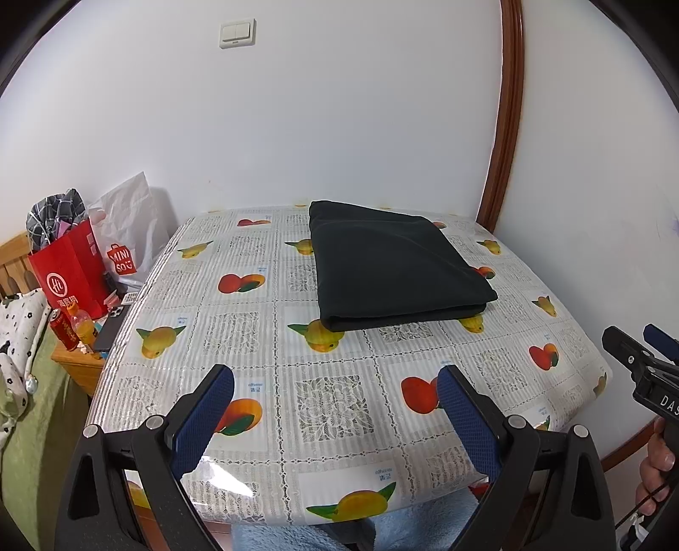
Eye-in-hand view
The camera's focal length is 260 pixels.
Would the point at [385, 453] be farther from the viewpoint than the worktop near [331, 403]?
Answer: Nope.
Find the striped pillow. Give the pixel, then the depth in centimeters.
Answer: No striped pillow visible.
